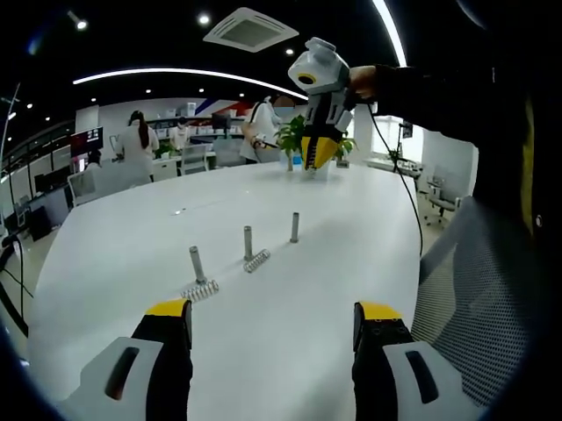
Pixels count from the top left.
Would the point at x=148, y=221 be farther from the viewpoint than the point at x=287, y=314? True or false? true
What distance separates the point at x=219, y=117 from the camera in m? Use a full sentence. From where the picture was taken, the point at x=219, y=117 is about 3.762 m away.
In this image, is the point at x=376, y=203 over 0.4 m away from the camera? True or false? true
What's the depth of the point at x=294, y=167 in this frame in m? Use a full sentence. Relative to the camera, the point at x=294, y=167 sits at a depth of 1.189 m.
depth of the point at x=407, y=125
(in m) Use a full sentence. In this image, the depth of the point at x=407, y=125 is roughly 2.109 m.
